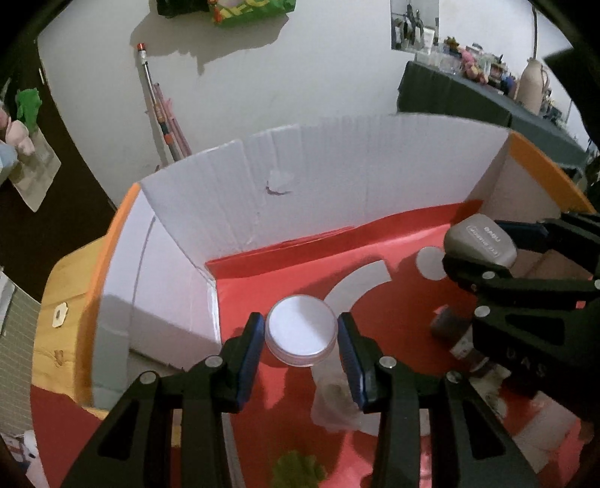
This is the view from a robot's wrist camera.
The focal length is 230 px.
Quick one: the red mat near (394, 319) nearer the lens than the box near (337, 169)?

no

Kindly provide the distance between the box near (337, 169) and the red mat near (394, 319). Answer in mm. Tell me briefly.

It comes to 110 millimeters.

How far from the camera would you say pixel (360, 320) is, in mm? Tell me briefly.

Somewhere near 156 millimeters.

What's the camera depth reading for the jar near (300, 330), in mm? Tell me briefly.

Estimated at 117 millimeters.

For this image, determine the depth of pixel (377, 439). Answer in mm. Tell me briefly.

107 millimeters or so.

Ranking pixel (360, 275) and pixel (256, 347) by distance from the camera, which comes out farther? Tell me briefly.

Pixel (360, 275) is more distant.

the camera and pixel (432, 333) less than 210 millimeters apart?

yes

